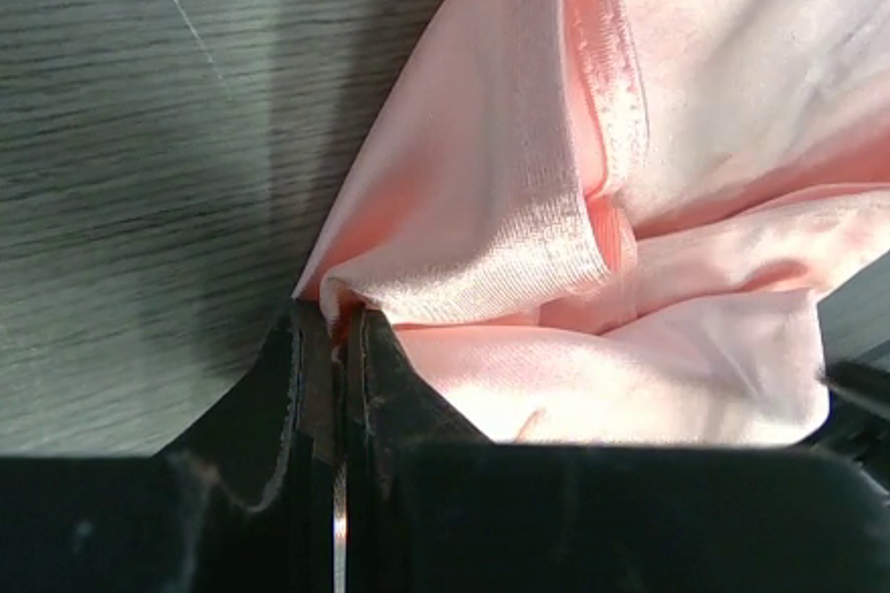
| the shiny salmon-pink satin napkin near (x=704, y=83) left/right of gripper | Right. |
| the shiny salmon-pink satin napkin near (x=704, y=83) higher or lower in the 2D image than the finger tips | Higher. |
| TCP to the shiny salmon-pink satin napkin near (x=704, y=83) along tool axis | 6.0 cm. |
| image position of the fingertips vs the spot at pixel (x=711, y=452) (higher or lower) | Higher. |
